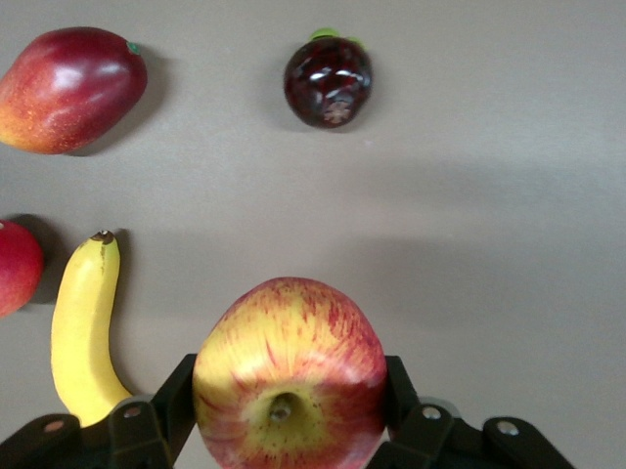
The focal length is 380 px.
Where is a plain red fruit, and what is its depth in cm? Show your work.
Position in the image: (19, 265)
Endpoints: (22, 226), (22, 306)
Span in pixels = 306 − 226 = 80 px
Real span ≈ 6.2 cm
Depth = focal length × real span / span in pixels = 380 × 6.2 / 80 = 29.4 cm
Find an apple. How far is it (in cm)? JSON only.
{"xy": [290, 373], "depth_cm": 11.7}
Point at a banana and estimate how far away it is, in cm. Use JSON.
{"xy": [83, 331], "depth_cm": 29.9}
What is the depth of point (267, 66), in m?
0.29
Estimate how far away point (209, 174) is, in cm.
30.5
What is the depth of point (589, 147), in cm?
29.2
